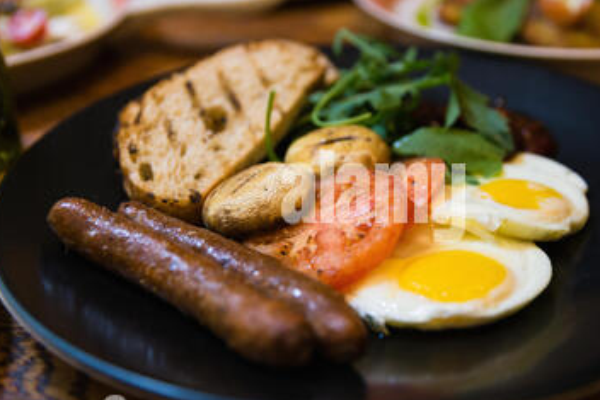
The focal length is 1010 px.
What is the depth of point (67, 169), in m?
0.448
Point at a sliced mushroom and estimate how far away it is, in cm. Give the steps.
Location: (258, 198)
Endpoints: (203, 218), (312, 177)
Span in the image = √((312 − 203)² + (218 − 177)²) = 116 px
Real span ≈ 4.7 cm
Depth = focal length × real span ÷ span in the image = 1010 × 4.7 ÷ 116 = 40.9 cm
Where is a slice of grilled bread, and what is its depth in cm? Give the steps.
Location: (212, 121)
Endpoints: (123, 184), (314, 48)
Span in the image = √((314 − 123)² + (184 − 48)²) = 234 px
Real span ≈ 10.9 cm
Depth = focal length × real span ÷ span in the image = 1010 × 10.9 ÷ 234 = 47.0 cm
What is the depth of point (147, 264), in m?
0.369
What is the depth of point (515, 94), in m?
0.528
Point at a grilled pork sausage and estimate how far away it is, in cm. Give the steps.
Location: (184, 283)
Endpoints: (51, 208), (311, 354)
Span in the image = √((311 − 51)² + (354 − 208)²) = 298 px
Real span ≈ 10.5 cm
Depth = focal length × real span ÷ span in the image = 1010 × 10.5 ÷ 298 = 35.6 cm
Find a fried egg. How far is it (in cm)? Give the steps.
Location: (450, 280)
Endpoints: (346, 295), (551, 266)
Span in the image = √((551 − 346)² + (295 − 266)²) = 207 px
Real span ≈ 7.8 cm
Depth = focal length × real span ÷ span in the image = 1010 × 7.8 ÷ 207 = 38.1 cm
